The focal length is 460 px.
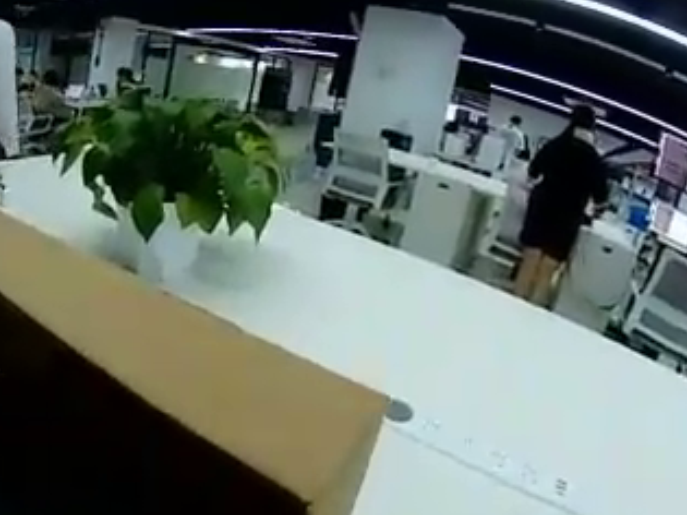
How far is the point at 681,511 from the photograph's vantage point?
396 mm

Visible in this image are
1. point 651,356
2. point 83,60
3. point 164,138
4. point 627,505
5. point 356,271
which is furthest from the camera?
point 83,60

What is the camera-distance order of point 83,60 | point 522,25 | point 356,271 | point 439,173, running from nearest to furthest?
point 356,271
point 439,173
point 522,25
point 83,60

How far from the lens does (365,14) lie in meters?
5.335

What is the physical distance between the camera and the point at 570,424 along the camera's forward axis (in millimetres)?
543

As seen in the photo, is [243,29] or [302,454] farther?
[243,29]

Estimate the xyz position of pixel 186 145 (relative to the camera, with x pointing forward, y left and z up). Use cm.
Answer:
(60.5, 21.5, 16.3)

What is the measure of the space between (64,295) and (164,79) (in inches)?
270.53

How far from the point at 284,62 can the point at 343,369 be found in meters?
6.213

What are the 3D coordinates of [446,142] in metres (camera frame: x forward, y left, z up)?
(5.558, -1.274, 1.457)

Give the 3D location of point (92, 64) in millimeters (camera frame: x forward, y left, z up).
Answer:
(5529, 3497, 2947)

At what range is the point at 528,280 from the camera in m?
2.656

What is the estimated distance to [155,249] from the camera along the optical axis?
0.681 m

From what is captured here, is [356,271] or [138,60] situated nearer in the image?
[356,271]

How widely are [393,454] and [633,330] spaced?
7.596 feet

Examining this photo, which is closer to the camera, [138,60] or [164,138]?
[164,138]

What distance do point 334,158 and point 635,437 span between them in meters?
3.186

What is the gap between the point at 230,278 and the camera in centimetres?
74.8

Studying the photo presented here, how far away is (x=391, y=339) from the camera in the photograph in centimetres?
66.2

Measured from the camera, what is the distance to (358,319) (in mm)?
699

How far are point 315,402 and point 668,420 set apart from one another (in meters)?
0.785

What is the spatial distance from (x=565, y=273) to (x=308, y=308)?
95.44 inches

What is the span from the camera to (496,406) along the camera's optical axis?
1.795 feet
